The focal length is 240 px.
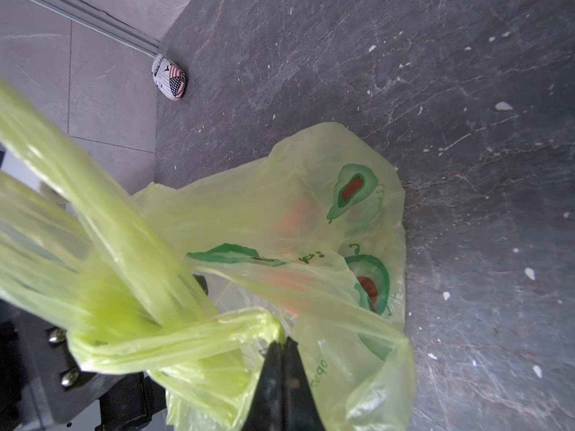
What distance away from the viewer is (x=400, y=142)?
213 mm

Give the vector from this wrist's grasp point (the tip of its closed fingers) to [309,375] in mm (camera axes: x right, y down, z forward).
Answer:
(10, 19, 18)

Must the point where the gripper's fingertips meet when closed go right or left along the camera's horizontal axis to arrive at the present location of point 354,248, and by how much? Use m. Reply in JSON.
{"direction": "right", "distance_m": 0.062}

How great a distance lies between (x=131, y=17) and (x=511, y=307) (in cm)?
89.2

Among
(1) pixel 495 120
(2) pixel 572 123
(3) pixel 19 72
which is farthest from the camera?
(3) pixel 19 72

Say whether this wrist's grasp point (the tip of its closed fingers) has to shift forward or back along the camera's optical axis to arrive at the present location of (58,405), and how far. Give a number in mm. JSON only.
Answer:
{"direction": "forward", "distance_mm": 19}

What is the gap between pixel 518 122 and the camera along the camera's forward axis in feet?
0.528

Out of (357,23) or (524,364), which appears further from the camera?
(357,23)

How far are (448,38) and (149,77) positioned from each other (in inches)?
31.43

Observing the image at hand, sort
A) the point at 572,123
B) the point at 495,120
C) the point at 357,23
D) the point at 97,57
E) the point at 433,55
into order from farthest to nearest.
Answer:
the point at 97,57, the point at 357,23, the point at 433,55, the point at 495,120, the point at 572,123

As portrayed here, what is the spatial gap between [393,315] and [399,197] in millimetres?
97

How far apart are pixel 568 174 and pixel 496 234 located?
0.158 feet

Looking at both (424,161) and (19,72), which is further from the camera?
(19,72)

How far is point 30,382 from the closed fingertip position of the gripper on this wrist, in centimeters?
12.0

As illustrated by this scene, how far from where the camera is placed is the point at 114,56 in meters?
0.657

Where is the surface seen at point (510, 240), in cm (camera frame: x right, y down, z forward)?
(15.0, 1.5, 16.3)

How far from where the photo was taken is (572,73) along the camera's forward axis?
14.5 centimetres

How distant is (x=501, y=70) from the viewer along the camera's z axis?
0.167m

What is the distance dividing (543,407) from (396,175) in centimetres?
17.0

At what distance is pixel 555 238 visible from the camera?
0.487 ft

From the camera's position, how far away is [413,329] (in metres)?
0.203

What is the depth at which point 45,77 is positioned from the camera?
22.31 inches

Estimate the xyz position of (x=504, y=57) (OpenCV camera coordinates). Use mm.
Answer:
(149, -101, 166)

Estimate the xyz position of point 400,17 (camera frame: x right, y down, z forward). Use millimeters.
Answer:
(100, -164, 214)

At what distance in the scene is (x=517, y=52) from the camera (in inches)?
6.37

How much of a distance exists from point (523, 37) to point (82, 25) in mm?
878
